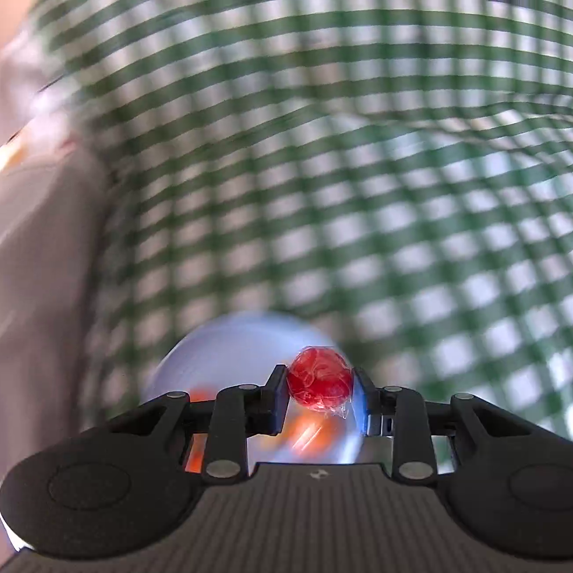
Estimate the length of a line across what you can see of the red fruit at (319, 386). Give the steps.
Physical size ~ 2.7 cm
Edge pixels: (319, 347), (319, 410)
Size in the image = 410 - 347 = 63 px
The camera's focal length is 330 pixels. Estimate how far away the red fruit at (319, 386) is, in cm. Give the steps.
Distance = focal length * physical size / size in the image = 330 * 2.7 / 63 = 14.1 cm
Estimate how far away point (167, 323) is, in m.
0.324
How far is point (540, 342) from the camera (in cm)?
28.4
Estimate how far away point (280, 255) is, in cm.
35.7
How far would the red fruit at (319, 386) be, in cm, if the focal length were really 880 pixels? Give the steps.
Distance = focal length * physical size / size in the image = 880 * 2.7 / 63 = 37.7 cm
